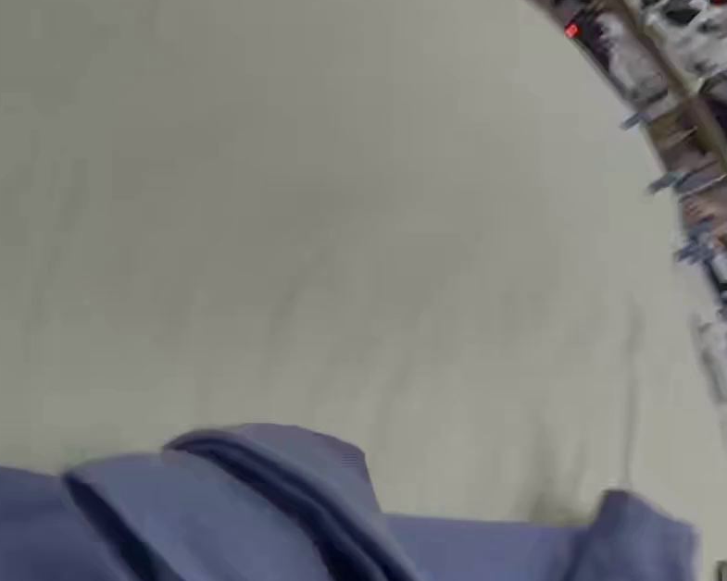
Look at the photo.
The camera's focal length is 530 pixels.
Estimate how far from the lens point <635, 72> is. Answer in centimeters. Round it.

That's 406 cm.

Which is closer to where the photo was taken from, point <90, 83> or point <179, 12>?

Going with point <90, 83>.

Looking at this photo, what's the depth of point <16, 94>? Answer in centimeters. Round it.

17 cm, roughly.

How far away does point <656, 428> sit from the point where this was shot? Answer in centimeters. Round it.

Its depth is about 41 cm.

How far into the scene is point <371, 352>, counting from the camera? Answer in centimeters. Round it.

It's about 22 cm away.

